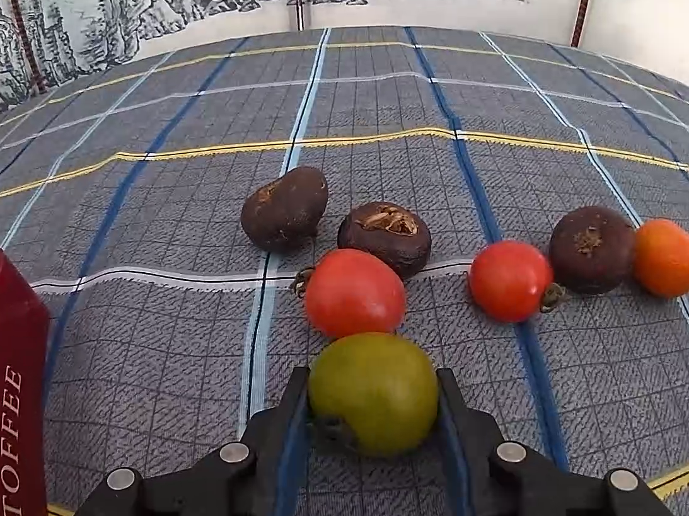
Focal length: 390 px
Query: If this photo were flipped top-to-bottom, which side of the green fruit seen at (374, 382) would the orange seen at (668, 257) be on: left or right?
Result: Right.
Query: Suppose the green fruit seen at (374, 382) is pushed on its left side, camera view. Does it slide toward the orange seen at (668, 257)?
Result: Yes.
